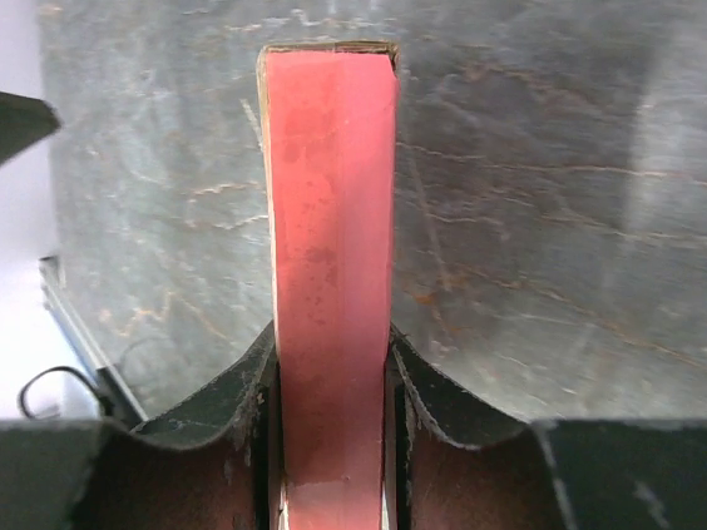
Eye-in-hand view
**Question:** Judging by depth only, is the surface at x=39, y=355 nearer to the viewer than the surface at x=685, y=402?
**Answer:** No

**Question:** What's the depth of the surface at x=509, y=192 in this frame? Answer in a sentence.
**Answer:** Seen from the camera, the surface at x=509, y=192 lies at a depth of 15.7 cm.

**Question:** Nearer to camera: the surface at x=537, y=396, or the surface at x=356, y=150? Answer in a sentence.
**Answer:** The nearer to the camera, of the surface at x=537, y=396 and the surface at x=356, y=150, is the surface at x=356, y=150.

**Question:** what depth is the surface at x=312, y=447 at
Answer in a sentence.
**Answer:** From where the picture was taken, the surface at x=312, y=447 is about 11.5 cm away.

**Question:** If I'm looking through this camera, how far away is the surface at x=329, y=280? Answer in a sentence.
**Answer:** In this image, the depth of the surface at x=329, y=280 is roughly 10.4 cm.

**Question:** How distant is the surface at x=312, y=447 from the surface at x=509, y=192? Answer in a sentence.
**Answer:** A straight line from the surface at x=509, y=192 to the surface at x=312, y=447 would be 9.8 cm long.

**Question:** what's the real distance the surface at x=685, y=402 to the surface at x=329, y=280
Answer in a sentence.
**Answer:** Taking depth into account, the surface at x=685, y=402 and the surface at x=329, y=280 are 10.6 cm apart.

